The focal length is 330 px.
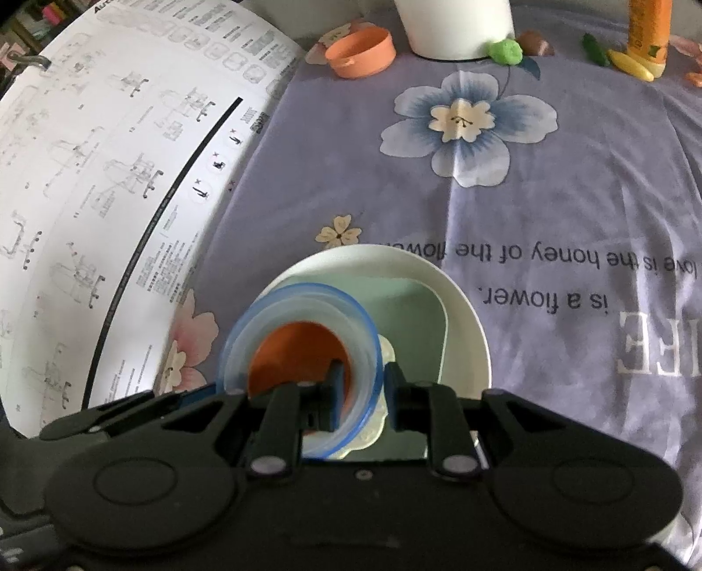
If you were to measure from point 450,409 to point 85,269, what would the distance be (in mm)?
418

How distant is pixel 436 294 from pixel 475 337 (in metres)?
0.036

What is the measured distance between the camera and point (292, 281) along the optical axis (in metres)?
0.243

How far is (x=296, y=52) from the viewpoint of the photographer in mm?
496

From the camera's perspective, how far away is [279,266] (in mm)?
279

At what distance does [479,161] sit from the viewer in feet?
0.796

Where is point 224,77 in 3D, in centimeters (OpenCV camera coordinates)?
(-21.8, -33.3, 39.9)

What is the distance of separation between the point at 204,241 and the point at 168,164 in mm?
124

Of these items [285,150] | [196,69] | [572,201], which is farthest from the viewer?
[196,69]

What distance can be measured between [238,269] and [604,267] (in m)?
0.310

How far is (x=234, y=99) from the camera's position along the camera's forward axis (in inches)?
16.09

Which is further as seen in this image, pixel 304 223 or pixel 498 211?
pixel 304 223

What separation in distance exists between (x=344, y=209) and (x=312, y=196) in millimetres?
43

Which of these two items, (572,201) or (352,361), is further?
(572,201)

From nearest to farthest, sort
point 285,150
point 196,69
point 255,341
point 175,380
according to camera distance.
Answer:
point 255,341 → point 175,380 → point 285,150 → point 196,69

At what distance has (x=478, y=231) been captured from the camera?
0.219 meters

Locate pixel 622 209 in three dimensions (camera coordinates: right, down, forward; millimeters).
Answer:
(194, -59, 181)

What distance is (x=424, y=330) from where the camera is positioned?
191 millimetres

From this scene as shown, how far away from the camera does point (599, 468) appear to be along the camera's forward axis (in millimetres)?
44

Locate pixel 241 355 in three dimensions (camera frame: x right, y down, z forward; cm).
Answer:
(-6.8, 3.7, 17.1)

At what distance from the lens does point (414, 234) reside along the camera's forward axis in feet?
0.784

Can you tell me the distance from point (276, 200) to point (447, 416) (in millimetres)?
292

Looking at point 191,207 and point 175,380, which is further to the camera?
point 191,207
